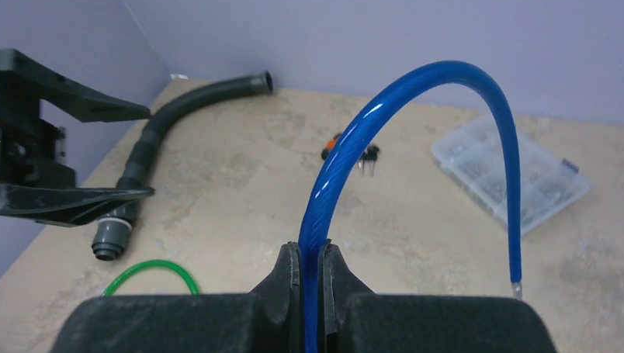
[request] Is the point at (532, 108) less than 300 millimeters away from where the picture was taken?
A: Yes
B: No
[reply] B: No
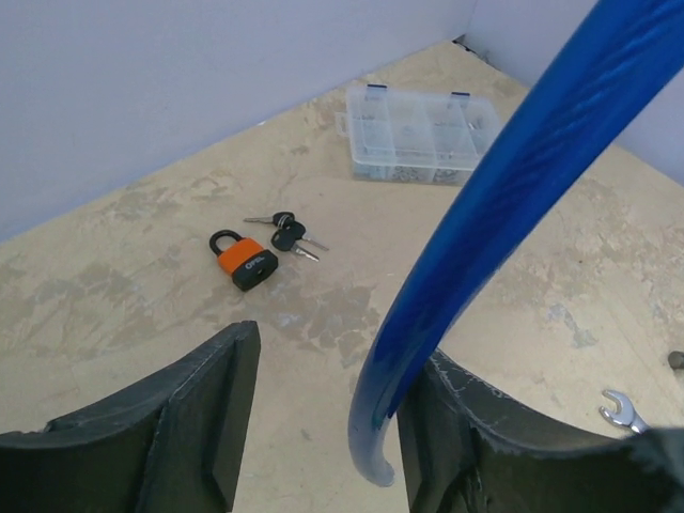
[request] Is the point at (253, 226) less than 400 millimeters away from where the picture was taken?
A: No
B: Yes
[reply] A: No
